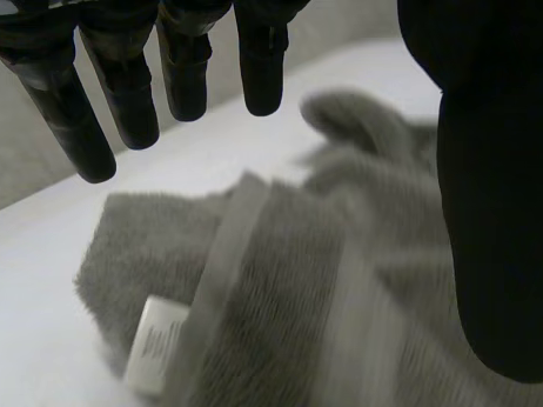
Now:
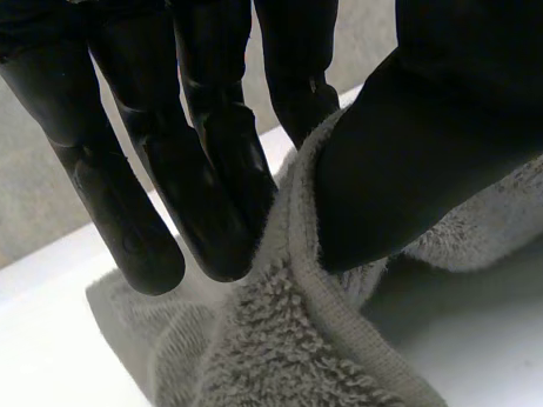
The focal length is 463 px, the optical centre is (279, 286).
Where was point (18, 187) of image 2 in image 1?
out of view
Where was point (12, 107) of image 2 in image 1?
out of view
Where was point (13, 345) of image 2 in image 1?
out of view
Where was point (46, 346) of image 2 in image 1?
out of view
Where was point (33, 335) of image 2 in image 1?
out of view
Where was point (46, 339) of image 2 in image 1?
out of view
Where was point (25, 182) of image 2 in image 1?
out of view
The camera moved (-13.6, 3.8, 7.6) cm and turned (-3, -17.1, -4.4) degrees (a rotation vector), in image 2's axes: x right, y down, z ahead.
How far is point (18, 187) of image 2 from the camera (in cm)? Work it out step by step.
Match in image 1: out of view, so can't triangulate
Depth: about 60.3 cm
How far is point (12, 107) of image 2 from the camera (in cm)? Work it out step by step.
Match in image 1: out of view, so can't triangulate
Depth: about 56.7 cm
